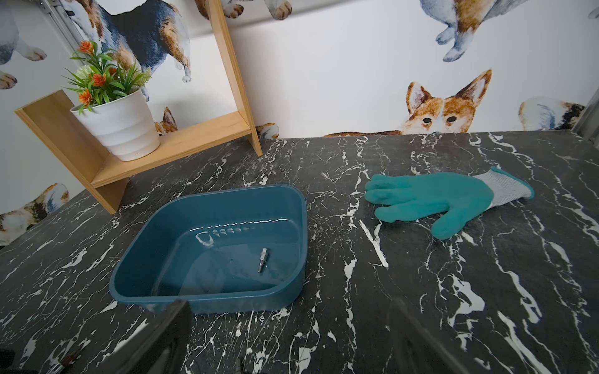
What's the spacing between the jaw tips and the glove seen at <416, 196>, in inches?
12.0 inches
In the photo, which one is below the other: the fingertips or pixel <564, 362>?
pixel <564, 362>
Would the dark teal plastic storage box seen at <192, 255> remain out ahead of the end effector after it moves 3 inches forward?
yep
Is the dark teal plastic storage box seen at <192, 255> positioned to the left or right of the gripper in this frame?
left
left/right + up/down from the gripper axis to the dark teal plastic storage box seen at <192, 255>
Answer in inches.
left: 6.4 inches, then down: 6.0 inches
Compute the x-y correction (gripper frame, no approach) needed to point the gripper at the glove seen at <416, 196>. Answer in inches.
right: 7.7 inches, then down: 2.6 inches
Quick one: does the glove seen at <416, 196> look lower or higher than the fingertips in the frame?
higher
